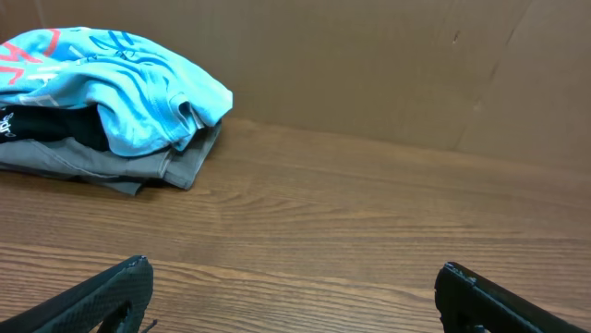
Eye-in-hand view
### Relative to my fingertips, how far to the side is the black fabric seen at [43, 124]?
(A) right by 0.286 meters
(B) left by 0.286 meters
B

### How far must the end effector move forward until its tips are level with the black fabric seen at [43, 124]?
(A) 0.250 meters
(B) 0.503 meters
A

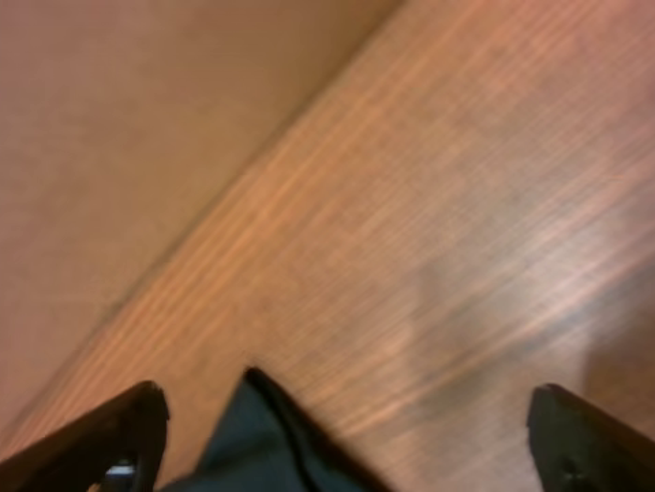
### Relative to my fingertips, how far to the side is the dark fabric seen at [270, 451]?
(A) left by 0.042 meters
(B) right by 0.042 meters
A

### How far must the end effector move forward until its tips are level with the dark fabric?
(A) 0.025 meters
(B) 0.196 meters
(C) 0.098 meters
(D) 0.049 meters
C

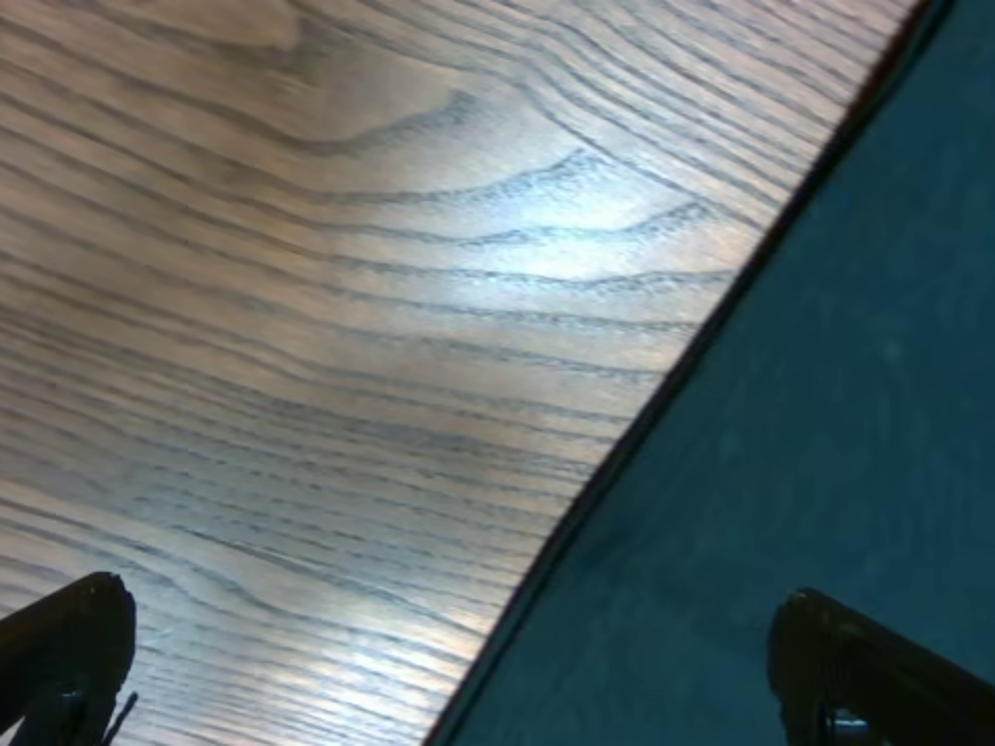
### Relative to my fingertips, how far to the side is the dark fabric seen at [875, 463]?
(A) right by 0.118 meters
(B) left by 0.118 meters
A

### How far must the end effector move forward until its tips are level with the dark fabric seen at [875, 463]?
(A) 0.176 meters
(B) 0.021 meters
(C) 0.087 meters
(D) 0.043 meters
C

